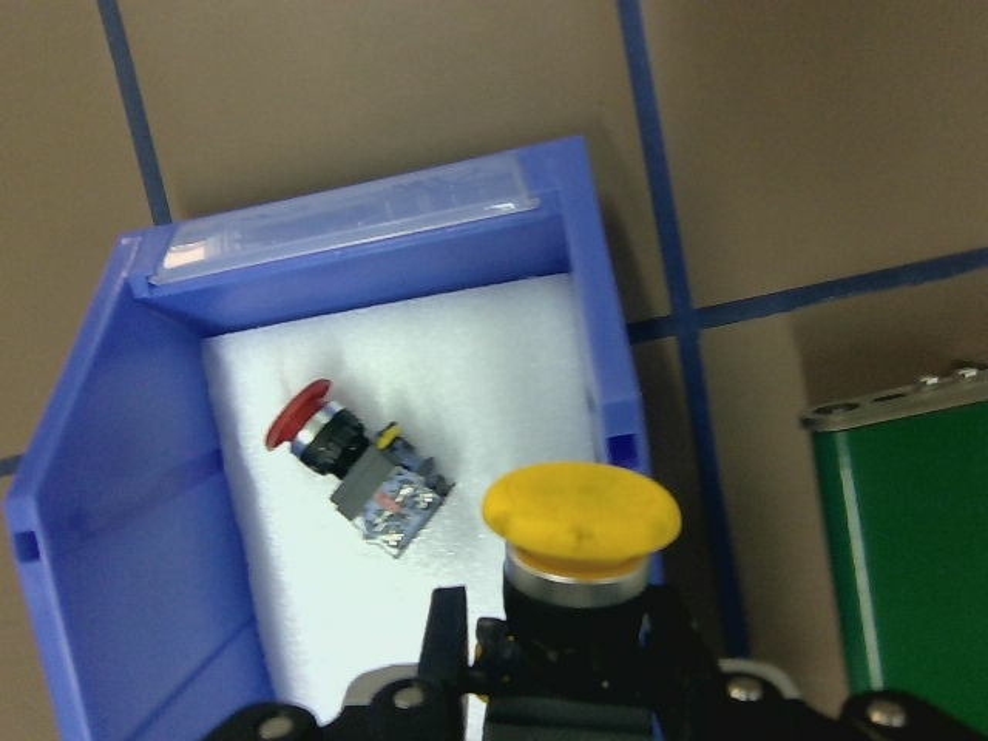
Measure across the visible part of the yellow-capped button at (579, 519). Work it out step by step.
Physical span ≈ 3.9 cm
Endpoints: (485, 519), (680, 519)
Apparent span = 680 − 485 = 195 px
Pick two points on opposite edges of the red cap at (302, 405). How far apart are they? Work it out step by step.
Physical span ≈ 3.7 cm
Endpoints: (267, 446), (327, 379)
Apparent span = √((327 − 267)² + (446 − 379)²) = 90 px
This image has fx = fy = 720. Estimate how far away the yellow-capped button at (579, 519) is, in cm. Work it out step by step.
Distance from the camera = focal length × physical span / apparent span = 720 × 3.9 / 195 = 14.4 cm
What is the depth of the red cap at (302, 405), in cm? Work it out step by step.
Distance from the camera = focal length × physical span / apparent span = 720 × 3.7 / 90 = 29.6 cm
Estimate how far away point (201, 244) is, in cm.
29.2
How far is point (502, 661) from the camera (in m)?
0.141
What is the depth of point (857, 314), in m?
0.329
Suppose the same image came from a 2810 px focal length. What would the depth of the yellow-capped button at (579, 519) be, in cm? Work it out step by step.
Distance from the camera = focal length × physical span / apparent span = 2810 × 3.9 / 195 = 56.2 cm
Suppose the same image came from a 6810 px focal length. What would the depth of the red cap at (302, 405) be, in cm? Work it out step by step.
Distance from the camera = focal length × physical span / apparent span = 6810 × 3.7 / 90 = 280.0 cm
